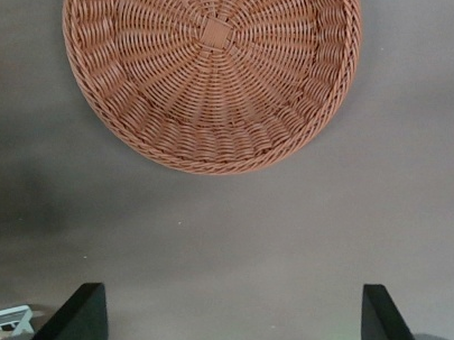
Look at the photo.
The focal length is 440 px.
> Determine the lateral and vertical displacement of the end effector required to align it with the basket weave in the gripper's own frame. [cm]
left by 4.6 cm; up by 14.1 cm
> How far is the basket weave in front of your fingers, counting only the gripper's forward direction? [cm]
32.5 cm
